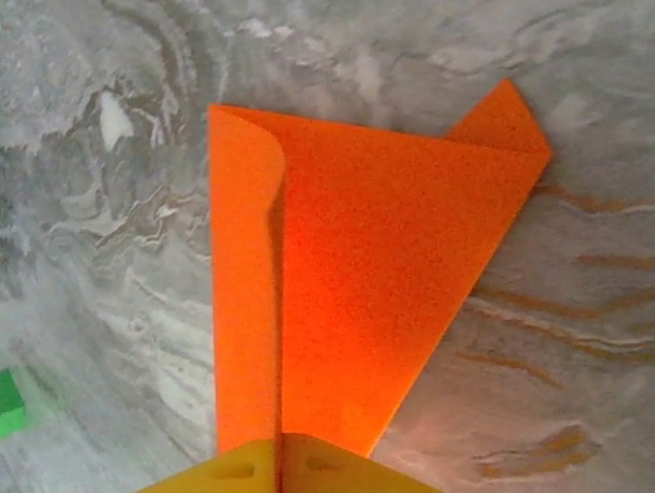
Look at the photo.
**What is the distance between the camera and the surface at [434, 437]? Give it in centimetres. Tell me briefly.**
11.3 centimeters or so.

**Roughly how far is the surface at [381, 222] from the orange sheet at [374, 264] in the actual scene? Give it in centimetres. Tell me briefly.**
Best guess: 0.8 centimeters.

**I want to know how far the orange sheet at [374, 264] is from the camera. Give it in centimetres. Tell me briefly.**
10.7 centimeters or so.

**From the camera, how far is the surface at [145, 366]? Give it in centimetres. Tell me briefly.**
20.3 centimeters, roughly.

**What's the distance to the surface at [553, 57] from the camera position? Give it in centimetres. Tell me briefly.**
That's 8.2 centimeters.

